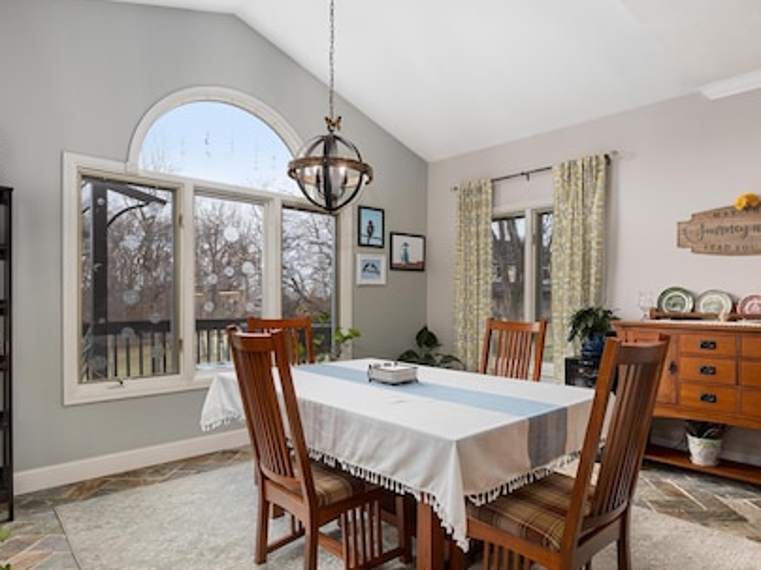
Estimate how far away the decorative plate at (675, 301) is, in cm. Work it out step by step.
Edge pixels: (656, 299), (695, 299)
Physical span ~ 28.3 cm
Span in the image = 695 - 656 = 39 px
Focal length ~ 520 px
Distance from the camera = focal length * physical span / span in the image = 520 * 28.3 / 39 = 377.3 cm
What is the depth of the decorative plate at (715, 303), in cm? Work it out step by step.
Edge pixels: (696, 301), (734, 302)
Physical span ~ 26.2 cm
Span in the image = sqrt((734 - 696)**2 + (302 - 301)**2) = 38 px
Distance from the camera = focal length * physical span / span in the image = 520 * 26.2 / 38 = 358.5 cm
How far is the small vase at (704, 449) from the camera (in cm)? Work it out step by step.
Edge pixels: (686, 444), (722, 444)
Physical span ~ 23.6 cm
Span in the image = 722 - 686 = 36 px
Distance from the camera = focal length * physical span / span in the image = 520 * 23.6 / 36 = 340.9 cm
